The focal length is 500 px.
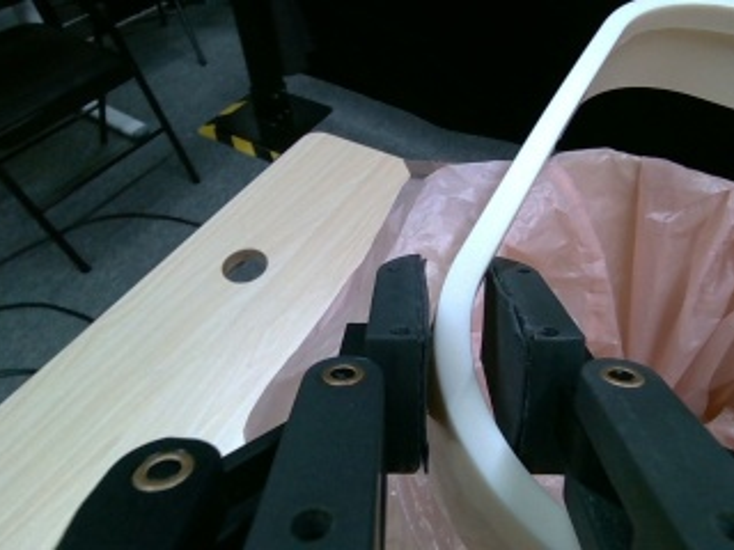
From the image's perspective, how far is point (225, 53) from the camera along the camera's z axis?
2184 mm

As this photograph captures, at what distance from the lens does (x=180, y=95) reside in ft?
6.535

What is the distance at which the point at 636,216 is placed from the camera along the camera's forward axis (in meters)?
0.191

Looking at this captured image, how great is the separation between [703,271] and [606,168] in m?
0.055

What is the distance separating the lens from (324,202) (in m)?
0.624

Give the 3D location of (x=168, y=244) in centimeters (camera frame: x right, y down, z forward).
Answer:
(-56.7, -8.9, 149.0)

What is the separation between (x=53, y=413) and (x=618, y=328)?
478 mm

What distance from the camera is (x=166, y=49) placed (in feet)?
7.320

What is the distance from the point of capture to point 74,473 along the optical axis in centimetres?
43.0

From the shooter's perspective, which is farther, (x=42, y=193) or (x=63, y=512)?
(x=42, y=193)

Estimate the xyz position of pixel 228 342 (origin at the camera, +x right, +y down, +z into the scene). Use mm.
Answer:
(-134, 66, 502)

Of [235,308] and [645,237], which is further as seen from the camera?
[235,308]

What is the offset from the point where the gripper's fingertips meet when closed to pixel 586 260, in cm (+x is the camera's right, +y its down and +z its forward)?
(6.2, -1.3, 6.9)

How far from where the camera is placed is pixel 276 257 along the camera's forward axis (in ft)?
1.872

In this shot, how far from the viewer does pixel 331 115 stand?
1776mm

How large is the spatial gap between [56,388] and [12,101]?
1011mm

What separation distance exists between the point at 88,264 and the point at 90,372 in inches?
42.74

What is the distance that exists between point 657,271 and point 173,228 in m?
1.510

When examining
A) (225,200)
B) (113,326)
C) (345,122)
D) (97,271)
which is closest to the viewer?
(113,326)

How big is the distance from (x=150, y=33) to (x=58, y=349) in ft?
5.428

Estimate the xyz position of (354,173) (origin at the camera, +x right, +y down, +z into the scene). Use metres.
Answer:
(-0.015, -0.134, 0.660)

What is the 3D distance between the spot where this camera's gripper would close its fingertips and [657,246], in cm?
12.3

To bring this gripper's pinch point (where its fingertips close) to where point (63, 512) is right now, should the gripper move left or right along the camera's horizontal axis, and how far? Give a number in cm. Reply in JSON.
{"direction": "left", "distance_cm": 25.7}

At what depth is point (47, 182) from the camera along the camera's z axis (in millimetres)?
1674

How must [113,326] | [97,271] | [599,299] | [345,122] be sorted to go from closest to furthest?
[599,299]
[113,326]
[97,271]
[345,122]

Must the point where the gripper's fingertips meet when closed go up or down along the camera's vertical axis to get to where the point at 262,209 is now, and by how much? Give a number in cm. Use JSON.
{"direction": "up", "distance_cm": 8.8}

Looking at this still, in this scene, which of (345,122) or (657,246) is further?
(345,122)
